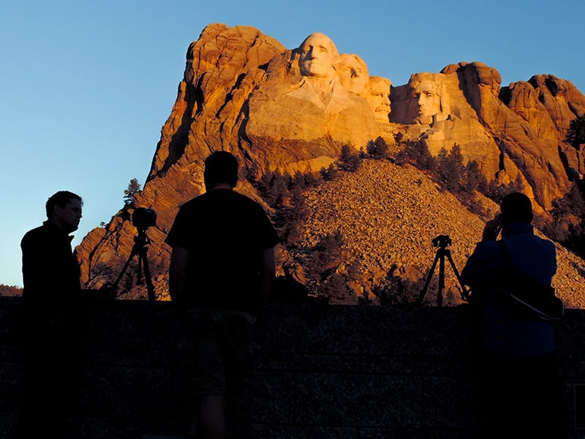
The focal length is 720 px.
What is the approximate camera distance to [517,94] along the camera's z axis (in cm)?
5019

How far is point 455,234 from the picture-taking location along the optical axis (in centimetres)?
3294

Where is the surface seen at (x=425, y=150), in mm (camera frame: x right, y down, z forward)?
(7887, -4107, 42969)

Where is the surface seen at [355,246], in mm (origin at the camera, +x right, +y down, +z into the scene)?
(2738, 1187, 31297)

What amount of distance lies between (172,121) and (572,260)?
27459 mm

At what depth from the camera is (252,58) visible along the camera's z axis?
46625mm

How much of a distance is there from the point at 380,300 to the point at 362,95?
22.9 m

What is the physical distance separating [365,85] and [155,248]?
1996cm

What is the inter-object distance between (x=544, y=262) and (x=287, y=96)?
35.7m

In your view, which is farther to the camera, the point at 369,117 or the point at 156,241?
the point at 369,117

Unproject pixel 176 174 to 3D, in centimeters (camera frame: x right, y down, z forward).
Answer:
(-637, -247, 3975)

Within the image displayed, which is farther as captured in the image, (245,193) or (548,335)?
(245,193)

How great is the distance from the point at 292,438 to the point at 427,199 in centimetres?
3223

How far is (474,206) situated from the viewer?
128 ft

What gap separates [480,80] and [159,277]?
2801cm

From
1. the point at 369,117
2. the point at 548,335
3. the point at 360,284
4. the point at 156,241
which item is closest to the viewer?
the point at 548,335

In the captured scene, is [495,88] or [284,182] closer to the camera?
[284,182]

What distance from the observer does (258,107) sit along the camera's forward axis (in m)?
39.5

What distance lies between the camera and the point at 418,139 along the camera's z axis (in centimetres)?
4494

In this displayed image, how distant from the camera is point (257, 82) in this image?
42.4 m

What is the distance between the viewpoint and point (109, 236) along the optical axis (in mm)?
38844

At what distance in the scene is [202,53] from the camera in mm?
47469

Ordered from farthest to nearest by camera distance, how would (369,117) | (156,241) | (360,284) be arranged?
(369,117), (156,241), (360,284)
